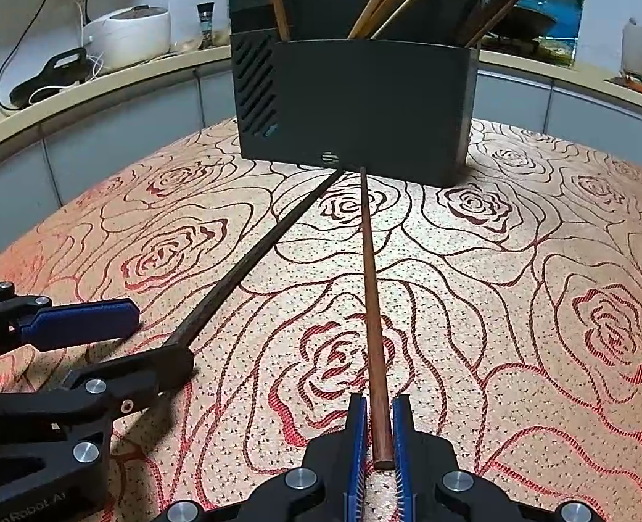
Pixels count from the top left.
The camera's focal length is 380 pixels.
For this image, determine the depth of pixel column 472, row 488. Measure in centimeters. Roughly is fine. 6
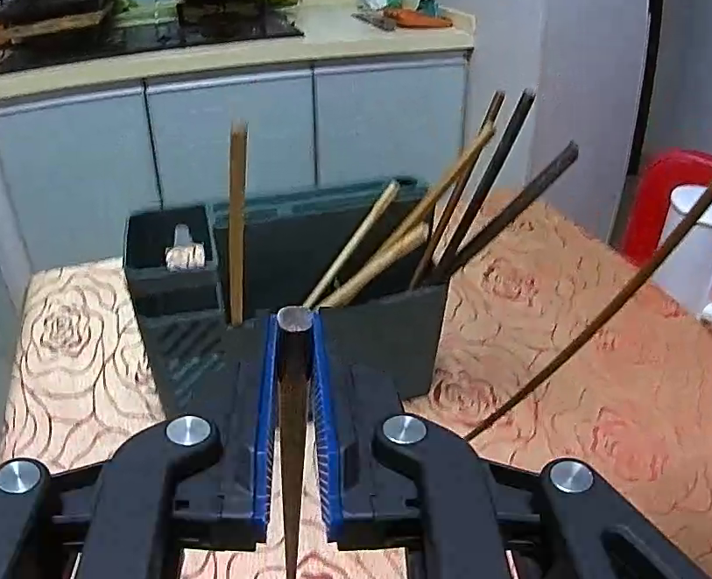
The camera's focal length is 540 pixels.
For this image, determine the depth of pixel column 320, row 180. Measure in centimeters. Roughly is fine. 125
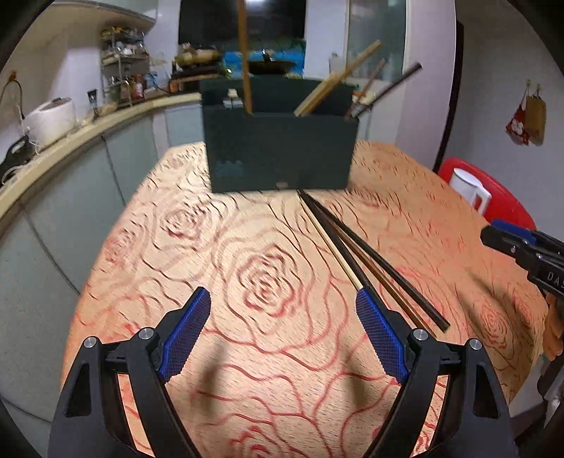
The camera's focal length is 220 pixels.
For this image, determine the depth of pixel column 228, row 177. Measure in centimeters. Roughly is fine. 29
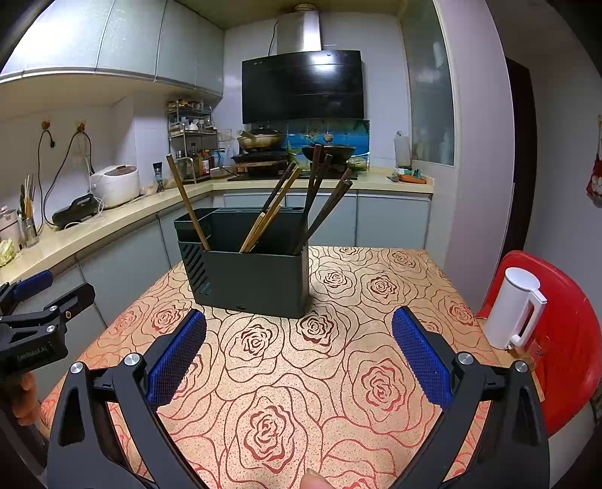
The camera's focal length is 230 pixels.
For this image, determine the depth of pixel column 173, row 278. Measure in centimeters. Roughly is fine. 48
